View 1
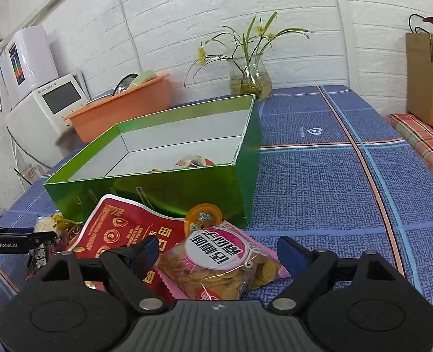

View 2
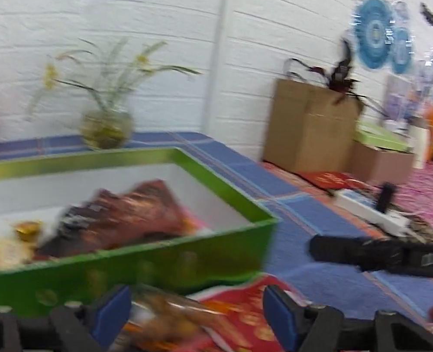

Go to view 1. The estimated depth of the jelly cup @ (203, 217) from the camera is 18.0 centimetres.
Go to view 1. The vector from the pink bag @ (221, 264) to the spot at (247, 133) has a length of 14.4 centimetres.
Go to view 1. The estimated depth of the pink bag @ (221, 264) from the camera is 13.0 centimetres.
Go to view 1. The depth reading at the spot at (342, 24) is 46.6 centimetres.
